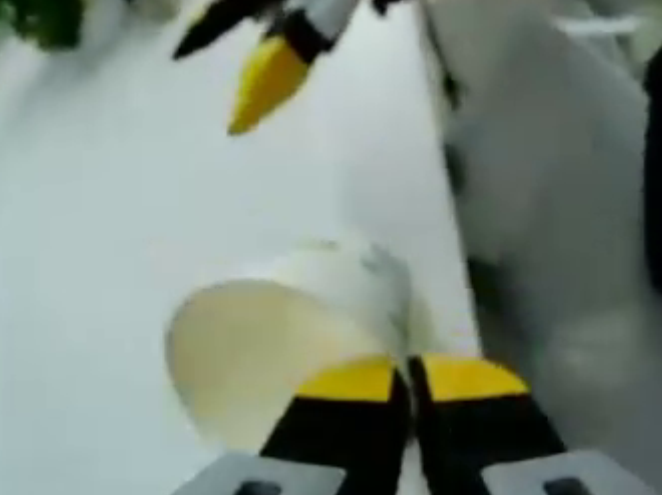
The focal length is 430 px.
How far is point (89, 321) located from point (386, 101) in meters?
0.395

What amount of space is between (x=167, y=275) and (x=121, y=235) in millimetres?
89

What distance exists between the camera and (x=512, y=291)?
0.304 m

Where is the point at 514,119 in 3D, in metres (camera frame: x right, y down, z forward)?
(0.143, -0.098, 0.300)

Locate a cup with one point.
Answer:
(281,337)

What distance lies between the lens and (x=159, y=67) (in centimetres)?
58.2

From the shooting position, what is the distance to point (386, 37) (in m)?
0.496

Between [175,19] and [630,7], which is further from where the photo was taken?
[630,7]

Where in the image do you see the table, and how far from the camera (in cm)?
(77, 263), 42.7 cm

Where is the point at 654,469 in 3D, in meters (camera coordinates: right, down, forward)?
(0.160, 0.130, 0.156)

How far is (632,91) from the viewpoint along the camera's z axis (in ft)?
0.660

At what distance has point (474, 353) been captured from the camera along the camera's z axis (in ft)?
0.977

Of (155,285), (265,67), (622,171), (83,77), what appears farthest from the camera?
(83,77)

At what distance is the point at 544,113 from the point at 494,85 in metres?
0.066

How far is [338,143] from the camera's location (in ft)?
1.390

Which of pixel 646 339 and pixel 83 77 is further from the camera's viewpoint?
pixel 83 77

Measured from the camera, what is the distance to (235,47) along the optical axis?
1.830 feet

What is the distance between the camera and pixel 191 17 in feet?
2.111

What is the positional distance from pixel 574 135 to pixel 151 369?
388mm
